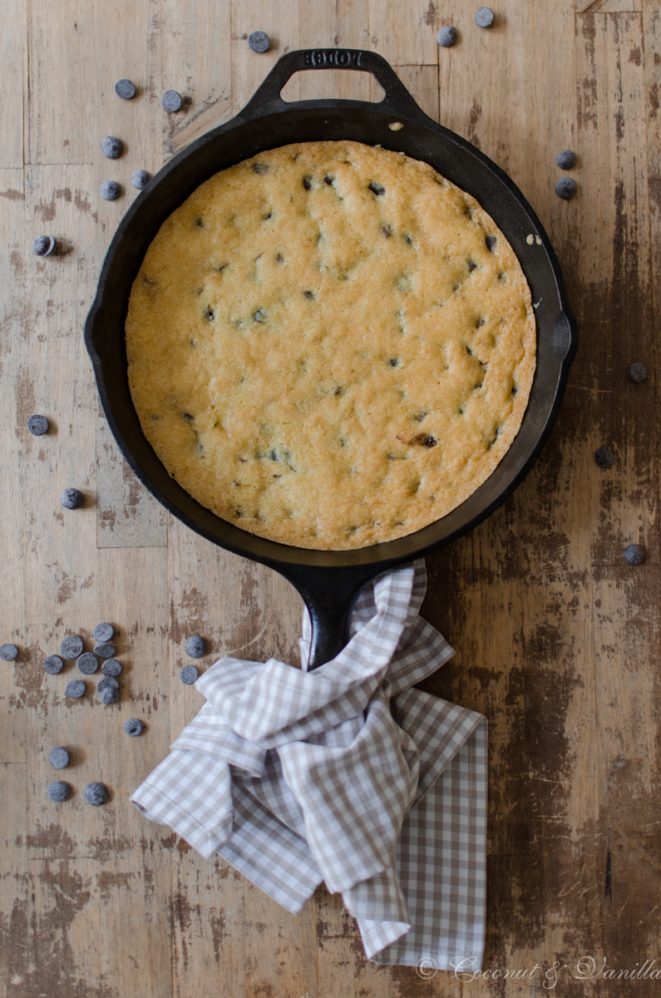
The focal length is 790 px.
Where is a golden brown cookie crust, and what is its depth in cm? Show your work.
Position in the image: (329, 345)
Opposite edges: (129, 303), (527, 387)
Size in pixels = sqrt((527 - 129)^2 + (387 - 303)^2) = 407 px
Real size ≈ 23.2 cm
Depth = focal length * real size / size in pixels = 790 * 23.2 / 407 = 45.0 cm
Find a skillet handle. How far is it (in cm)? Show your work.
Position in the image: (332, 61)
Opposite edges: (263, 83), (402, 83)
Size in pixels = 402 - 263 = 139 px
Real size ≈ 7.4 cm
Depth = focal length * real size / size in pixels = 790 * 7.4 / 139 = 42.1 cm
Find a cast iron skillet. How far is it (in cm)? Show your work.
Position in the image: (314, 124)
Opposite edges: (329, 49), (329, 658)
Size in pixels = 658 - 49 = 609 px
Real size ≈ 33.7 cm
Depth = focal length * real size / size in pixels = 790 * 33.7 / 609 = 43.7 cm
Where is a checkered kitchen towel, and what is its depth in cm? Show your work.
Position in the image: (343, 783)
Opposite edges: (227, 657), (481, 959)
Size in pixels = sqrt((481 - 227)^2 + (959 - 657)^2) = 395 px
Real size ≈ 22.7 cm
Depth = focal length * real size / size in pixels = 790 * 22.7 / 395 = 45.4 cm
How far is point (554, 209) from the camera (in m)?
0.49
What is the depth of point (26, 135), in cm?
49.3
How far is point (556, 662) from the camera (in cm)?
49.6
